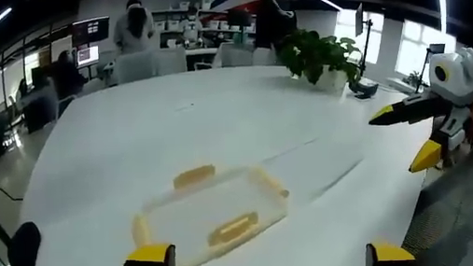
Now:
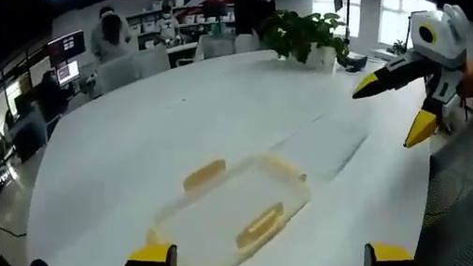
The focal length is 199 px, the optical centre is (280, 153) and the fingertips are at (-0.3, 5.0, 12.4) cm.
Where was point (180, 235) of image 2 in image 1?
[163, 227]
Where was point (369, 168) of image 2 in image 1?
[355, 193]
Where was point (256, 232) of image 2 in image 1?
[227, 235]
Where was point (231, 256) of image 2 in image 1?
[202, 252]
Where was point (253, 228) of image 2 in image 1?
[224, 230]
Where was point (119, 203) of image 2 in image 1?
[114, 190]
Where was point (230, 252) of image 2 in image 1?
[202, 248]
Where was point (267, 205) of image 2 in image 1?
[241, 212]
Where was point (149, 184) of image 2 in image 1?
[144, 177]
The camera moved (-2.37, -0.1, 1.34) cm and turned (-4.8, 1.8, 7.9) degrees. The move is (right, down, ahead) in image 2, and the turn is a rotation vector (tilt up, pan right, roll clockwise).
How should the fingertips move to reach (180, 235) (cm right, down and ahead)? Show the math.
Match in image 1: (163, 227)
Lens distortion: too large to triangulate
Estimated depth ≈ 18.2 cm
Right of the camera ≈ -10.8 cm
Down from the camera ≈ 8.9 cm
Offset = (right, down, depth) − fingertips = (-10.8, 8.9, 18.2) − (-0.3, 5.0, 12.4) = (-10.5, 3.9, 5.8) cm
Between the fingers? no
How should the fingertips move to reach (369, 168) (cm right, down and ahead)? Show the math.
Match in image 1: (355, 193)
Lens distortion: too large to triangulate
Estimated depth ≈ 28.1 cm
Right of the camera ≈ 13.8 cm
Down from the camera ≈ 2.3 cm
Offset = (right, down, depth) − fingertips = (13.8, 2.3, 28.1) − (-0.3, 5.0, 12.4) = (14.1, -2.7, 15.7) cm
Between the fingers? no
